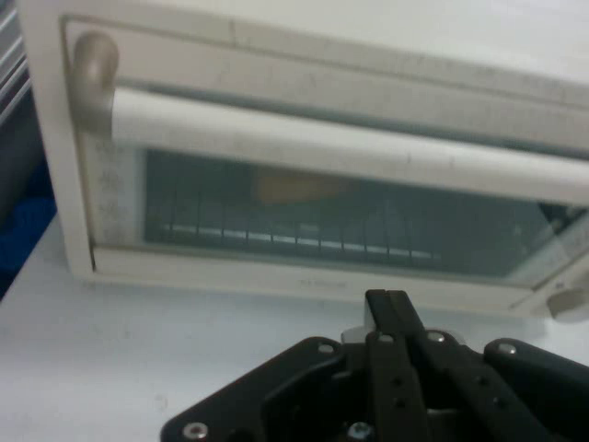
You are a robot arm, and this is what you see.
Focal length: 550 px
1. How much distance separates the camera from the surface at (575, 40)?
32.0 centimeters
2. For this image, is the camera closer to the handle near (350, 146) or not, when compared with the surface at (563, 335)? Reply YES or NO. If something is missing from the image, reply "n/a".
YES
